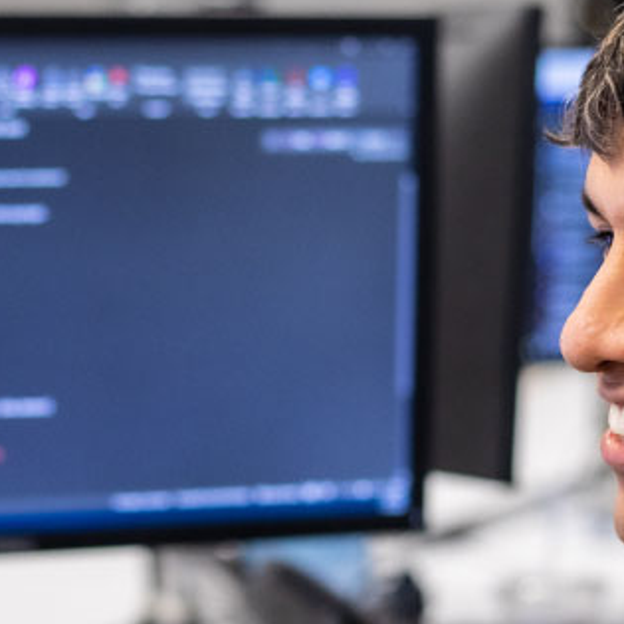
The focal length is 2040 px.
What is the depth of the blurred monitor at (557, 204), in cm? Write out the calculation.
Endpoints: (573, 47), (559, 360)
True span ≈ 35.4 cm
Span in pixels = √((573 − 559)² + (360 − 47)²) = 313 px
Distance = focal length × true span ÷ span in pixels = 2040 × 35.4 ÷ 313 = 230.7 cm
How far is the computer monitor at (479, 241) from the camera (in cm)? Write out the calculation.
Endpoints: (491, 6), (470, 476)
True span ≈ 38.4 cm
Span in pixels = √((491 − 470)² + (476 − 6)²) = 470 px
Distance = focal length × true span ÷ span in pixels = 2040 × 38.4 ÷ 470 = 166.7 cm
